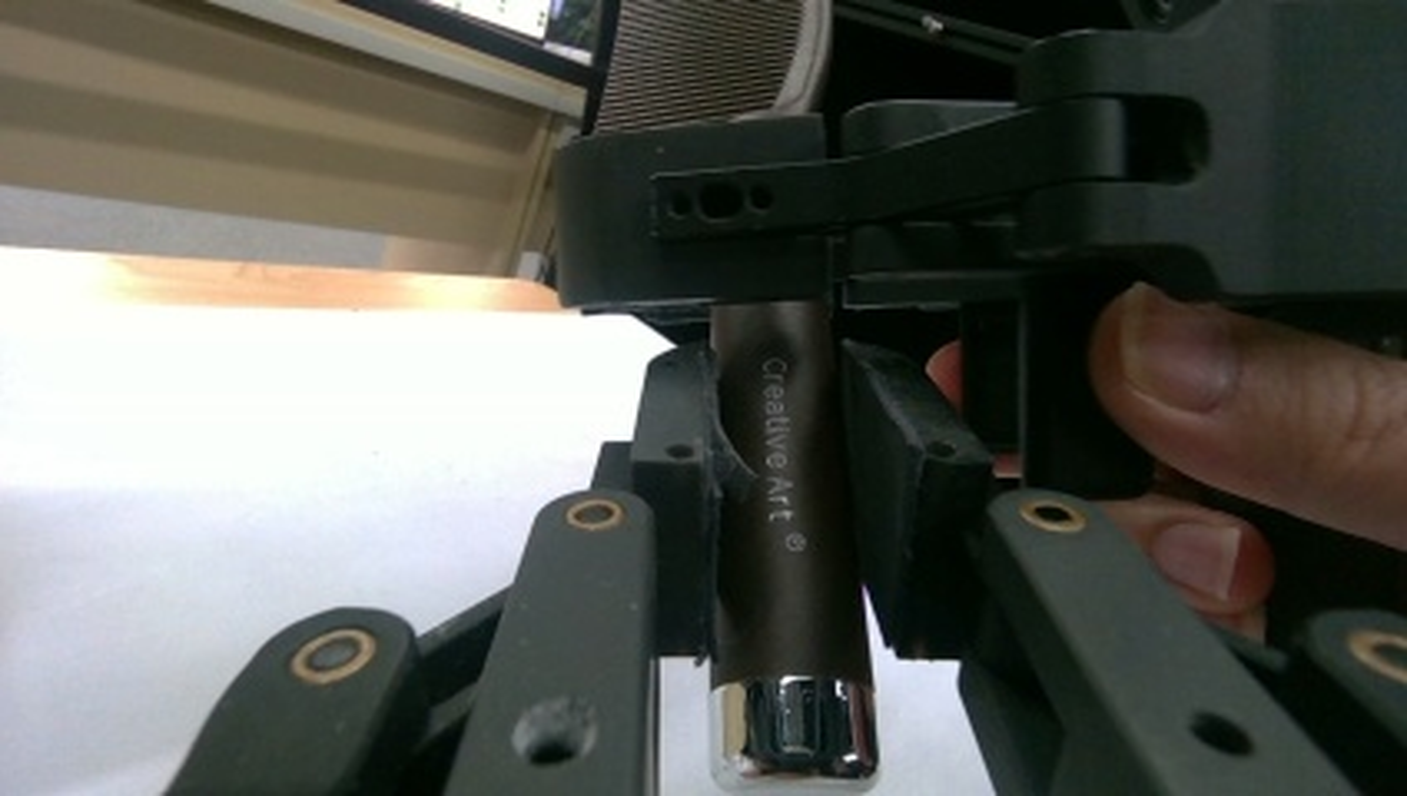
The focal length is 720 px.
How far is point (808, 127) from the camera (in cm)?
8.0
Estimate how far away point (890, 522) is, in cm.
8.0
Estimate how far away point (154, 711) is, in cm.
15.4
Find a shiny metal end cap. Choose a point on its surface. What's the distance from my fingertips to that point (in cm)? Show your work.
Where the fingertips would meet: at (768, 411), depth ≈ 11.2 cm
Shiny metal end cap: at (794, 721), depth ≈ 7.7 cm
Ahead = object depth − fingertip depth = 7.7 − 11.2 = -3.5 cm
Right of the fingertips ≈ 0.0 cm
Down from the fingertips ≈ 3.3 cm
Total distance = √(ahead² + right² + down²) = √((-3.5)² + 0.0² + 3.3²) = 4.8 cm
